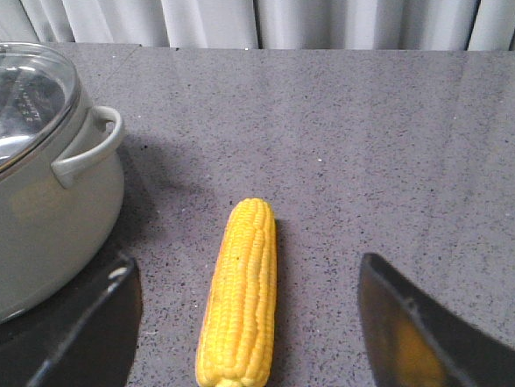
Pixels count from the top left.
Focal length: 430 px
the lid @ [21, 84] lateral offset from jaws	Left: 8 in.
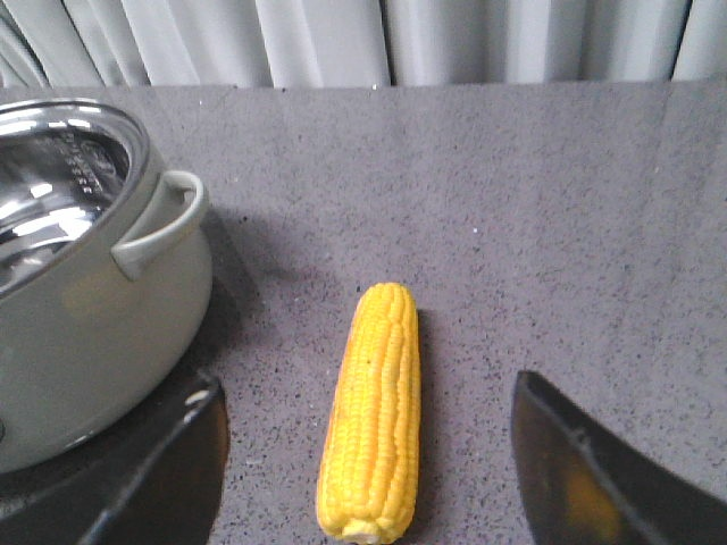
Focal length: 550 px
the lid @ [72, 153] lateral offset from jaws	Left: 9 in.
